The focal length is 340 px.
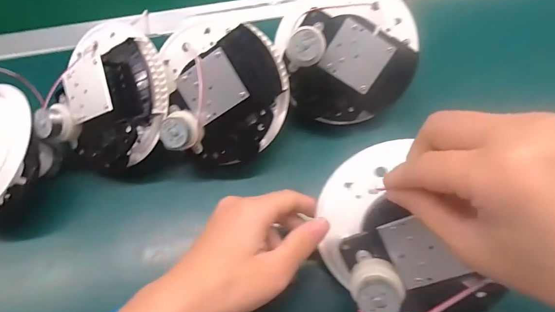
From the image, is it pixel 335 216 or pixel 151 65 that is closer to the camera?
pixel 335 216

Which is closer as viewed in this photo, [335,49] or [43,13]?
[335,49]

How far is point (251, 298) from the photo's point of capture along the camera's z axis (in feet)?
0.634

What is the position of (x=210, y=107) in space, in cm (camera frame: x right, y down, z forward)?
(-5.4, -3.9, 27.0)

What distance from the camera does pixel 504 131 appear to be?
0.432 feet

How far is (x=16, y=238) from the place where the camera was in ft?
0.937

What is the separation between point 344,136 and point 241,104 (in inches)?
4.81

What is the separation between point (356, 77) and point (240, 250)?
0.176 m

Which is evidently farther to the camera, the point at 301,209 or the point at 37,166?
the point at 37,166

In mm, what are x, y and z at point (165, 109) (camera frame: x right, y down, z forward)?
(-93, -39, 277)

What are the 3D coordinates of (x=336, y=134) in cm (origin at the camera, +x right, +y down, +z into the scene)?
(5.9, -2.2, 34.2)

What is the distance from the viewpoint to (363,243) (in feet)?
0.775

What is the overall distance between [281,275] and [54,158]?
0.239m

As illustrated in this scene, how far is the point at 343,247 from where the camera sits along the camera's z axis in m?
0.235

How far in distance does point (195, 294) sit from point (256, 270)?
3.7 centimetres

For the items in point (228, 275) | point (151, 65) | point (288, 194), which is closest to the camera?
point (228, 275)

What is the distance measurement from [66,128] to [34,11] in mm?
706

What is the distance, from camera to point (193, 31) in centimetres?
28.9

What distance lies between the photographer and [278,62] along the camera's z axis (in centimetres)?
28.2

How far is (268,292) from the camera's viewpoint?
19.8 cm

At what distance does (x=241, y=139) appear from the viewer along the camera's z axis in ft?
0.940

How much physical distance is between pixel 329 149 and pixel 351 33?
0.380ft

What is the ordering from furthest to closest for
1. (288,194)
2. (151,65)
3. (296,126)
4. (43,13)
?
1. (43,13)
2. (296,126)
3. (151,65)
4. (288,194)
